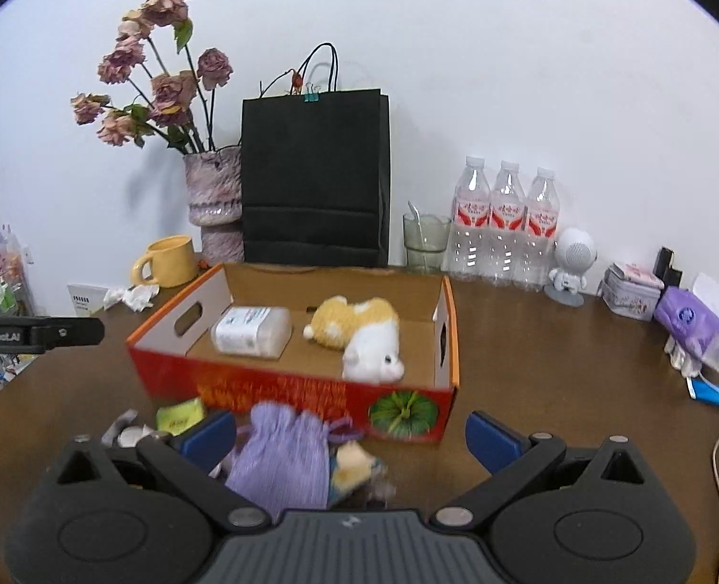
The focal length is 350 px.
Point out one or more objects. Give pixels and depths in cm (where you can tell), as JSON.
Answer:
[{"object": "green packet", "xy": [179, 417], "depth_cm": 29.2}, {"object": "open red-and-orange cardboard box", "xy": [303, 391], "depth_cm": 28.7}, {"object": "yellow-and-white plush toy", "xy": [355, 330], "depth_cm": 39.6}, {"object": "lilac drawstring pouch", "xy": [282, 457], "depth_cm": 24.0}, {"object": "clear wipes pack", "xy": [252, 330]}]

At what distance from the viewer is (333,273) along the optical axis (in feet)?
1.600

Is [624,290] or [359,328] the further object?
[624,290]

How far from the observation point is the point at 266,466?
0.234 m

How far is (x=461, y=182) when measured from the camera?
0.585 m

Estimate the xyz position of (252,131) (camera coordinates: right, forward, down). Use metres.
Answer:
(-0.184, 0.555, -0.285)

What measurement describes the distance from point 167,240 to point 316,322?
1.443 feet

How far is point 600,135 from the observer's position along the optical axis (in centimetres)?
49.3

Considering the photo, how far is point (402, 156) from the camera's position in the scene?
2.043ft

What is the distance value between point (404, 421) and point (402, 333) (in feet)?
0.636

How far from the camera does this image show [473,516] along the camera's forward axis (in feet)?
0.173

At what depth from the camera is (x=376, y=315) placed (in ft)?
1.307

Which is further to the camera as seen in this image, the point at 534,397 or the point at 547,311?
the point at 547,311

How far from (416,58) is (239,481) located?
2.206 feet

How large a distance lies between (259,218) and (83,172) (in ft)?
2.500

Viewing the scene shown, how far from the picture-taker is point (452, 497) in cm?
24.6

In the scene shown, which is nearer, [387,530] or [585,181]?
[387,530]

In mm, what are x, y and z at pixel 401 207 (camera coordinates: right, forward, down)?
(80, 665, -164)
